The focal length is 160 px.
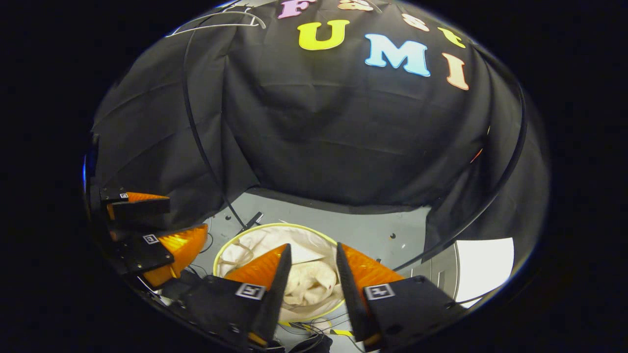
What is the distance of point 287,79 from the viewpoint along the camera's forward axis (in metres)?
0.63

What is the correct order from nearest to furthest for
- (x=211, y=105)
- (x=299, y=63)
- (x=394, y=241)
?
(x=299, y=63)
(x=211, y=105)
(x=394, y=241)

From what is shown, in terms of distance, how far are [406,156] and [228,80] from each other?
1.17m

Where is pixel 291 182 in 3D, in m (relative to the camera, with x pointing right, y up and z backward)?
(-0.167, -0.019, -1.046)

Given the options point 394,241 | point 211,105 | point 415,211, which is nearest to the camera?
point 211,105

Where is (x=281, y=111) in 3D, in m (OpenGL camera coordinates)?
(-0.183, 0.413, -0.748)

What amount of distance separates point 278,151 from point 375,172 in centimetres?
58.6

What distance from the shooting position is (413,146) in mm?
718

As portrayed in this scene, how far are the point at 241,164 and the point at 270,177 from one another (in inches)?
9.23

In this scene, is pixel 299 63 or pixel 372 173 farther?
pixel 372 173

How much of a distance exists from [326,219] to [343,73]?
3.106 ft

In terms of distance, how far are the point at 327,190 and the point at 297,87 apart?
73.2cm

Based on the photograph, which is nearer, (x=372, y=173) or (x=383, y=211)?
(x=372, y=173)

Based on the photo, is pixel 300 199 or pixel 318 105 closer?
pixel 318 105

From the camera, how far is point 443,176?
77.3cm

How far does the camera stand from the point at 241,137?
891mm

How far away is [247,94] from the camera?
0.70m

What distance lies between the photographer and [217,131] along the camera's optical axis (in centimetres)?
79.4

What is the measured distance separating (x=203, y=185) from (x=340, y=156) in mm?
862

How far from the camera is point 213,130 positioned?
76.7cm

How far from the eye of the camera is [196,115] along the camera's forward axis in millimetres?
614

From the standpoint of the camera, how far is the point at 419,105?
0.58 meters

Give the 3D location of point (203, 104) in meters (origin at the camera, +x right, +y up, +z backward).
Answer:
(-0.639, 0.492, -0.626)
